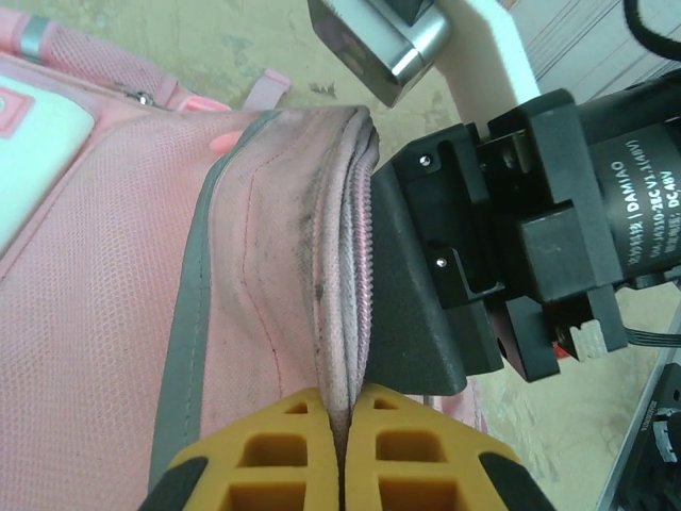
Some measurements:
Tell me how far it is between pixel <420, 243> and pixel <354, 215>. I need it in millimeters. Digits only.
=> 27
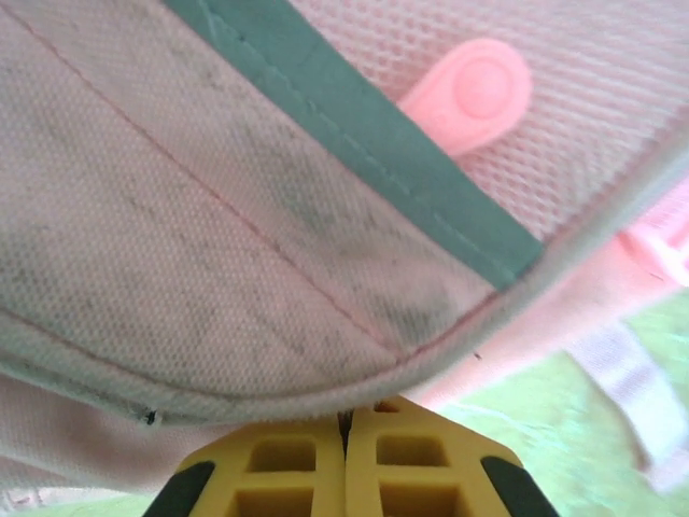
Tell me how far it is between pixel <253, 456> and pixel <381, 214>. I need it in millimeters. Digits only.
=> 43
